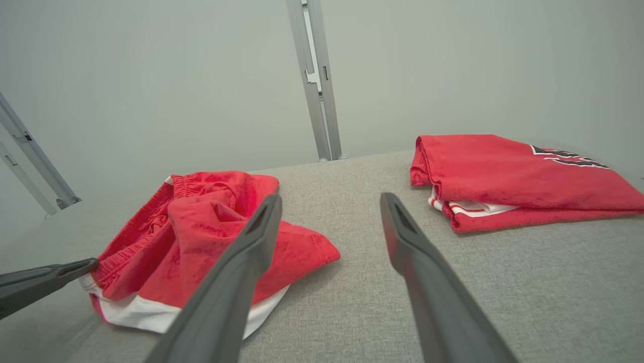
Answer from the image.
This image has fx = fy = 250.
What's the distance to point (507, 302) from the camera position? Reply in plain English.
Seen from the camera, point (507, 302) lies at a depth of 19.0cm.
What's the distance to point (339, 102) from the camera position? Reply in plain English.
Seen from the camera, point (339, 102) lies at a depth of 70.8cm.
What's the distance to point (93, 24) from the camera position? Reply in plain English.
Seen from the camera, point (93, 24) lies at a depth of 63.2cm.
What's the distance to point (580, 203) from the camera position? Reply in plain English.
Seen from the camera, point (580, 203) lies at a depth of 24.3cm.
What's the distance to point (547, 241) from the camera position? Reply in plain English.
Seen from the camera, point (547, 241) lies at a depth of 23.0cm.
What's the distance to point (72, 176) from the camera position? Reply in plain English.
Seen from the camera, point (72, 176) lies at a depth of 88.8cm.
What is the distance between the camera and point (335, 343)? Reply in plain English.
The z-distance from the camera to point (335, 343) is 18.9cm.
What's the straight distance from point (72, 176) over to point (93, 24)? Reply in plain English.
The distance of point (72, 176) from point (93, 24) is about 57.3cm.
